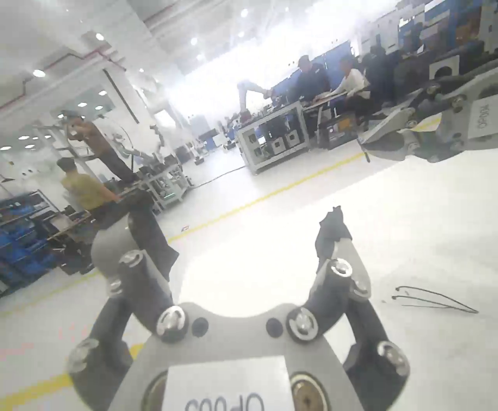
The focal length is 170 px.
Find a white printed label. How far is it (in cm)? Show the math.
Pixel: (253, 384)
Opposite edges: (166, 383), (289, 383)
Apparent size = 289 - 166 = 123 px
Actual size ~ 3.4 cm
Distance from the camera = focal length * actual size / apparent size = 170 * 3.4 / 123 = 4.7 cm
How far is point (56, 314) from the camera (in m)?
2.072
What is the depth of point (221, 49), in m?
5.878
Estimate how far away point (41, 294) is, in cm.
277.3
